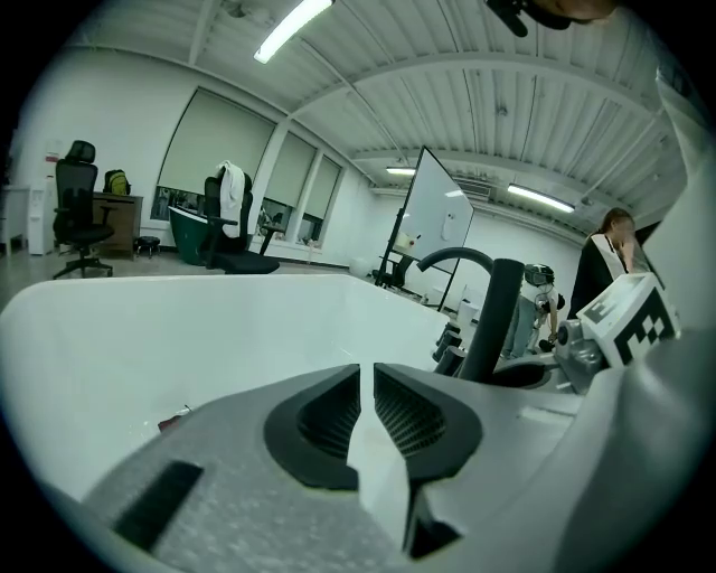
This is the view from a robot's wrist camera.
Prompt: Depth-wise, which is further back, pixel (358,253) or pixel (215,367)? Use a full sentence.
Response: Between pixel (215,367) and pixel (358,253), the one that lies farther from the camera is pixel (358,253).

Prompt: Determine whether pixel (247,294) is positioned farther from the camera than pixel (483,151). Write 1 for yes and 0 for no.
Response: 0

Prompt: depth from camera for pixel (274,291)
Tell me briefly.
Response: The range from the camera to pixel (274,291) is 0.68 meters.

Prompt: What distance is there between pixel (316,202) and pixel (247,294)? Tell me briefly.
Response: Going straight from pixel (316,202) to pixel (247,294) covers 3.58 meters.

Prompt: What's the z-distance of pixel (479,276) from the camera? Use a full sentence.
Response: The estimated depth of pixel (479,276) from the camera is 3.38 meters.

